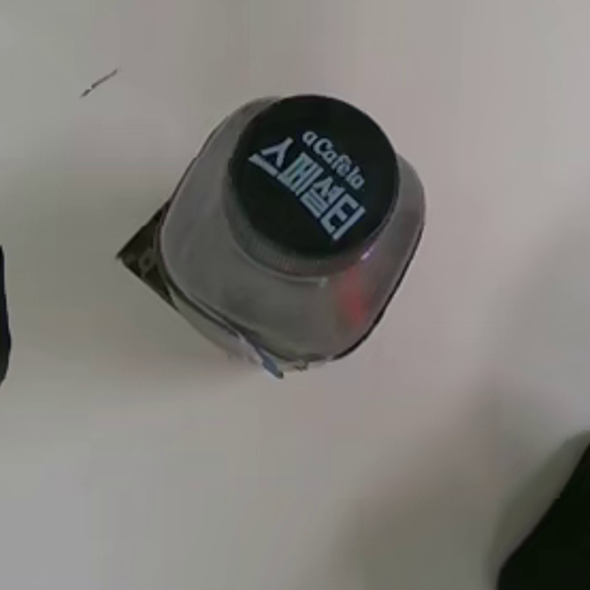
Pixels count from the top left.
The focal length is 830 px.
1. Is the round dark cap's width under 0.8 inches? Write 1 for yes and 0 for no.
0
